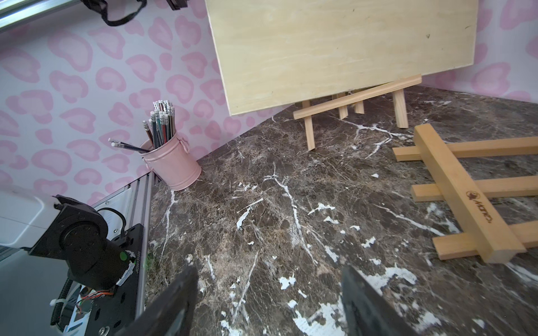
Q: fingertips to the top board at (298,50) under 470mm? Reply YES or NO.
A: YES
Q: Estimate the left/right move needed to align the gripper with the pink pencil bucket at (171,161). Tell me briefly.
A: Around 221mm left.
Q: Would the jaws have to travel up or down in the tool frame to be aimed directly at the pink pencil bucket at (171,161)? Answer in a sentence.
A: The gripper should go down.
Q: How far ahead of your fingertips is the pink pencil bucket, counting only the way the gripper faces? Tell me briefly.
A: Close to 325mm.
